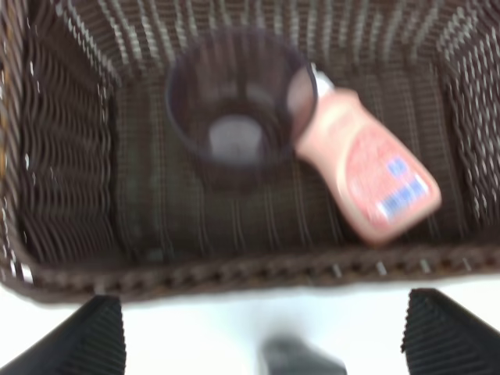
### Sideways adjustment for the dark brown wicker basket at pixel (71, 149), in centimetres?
left by 10.5 cm

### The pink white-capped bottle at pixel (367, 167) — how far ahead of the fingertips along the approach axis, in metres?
0.134 m

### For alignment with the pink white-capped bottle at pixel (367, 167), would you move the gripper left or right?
right

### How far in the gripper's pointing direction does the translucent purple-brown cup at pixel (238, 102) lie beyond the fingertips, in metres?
0.212 m

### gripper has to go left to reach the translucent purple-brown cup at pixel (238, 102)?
yes

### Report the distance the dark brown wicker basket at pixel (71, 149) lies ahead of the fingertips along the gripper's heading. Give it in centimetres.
15.4 cm

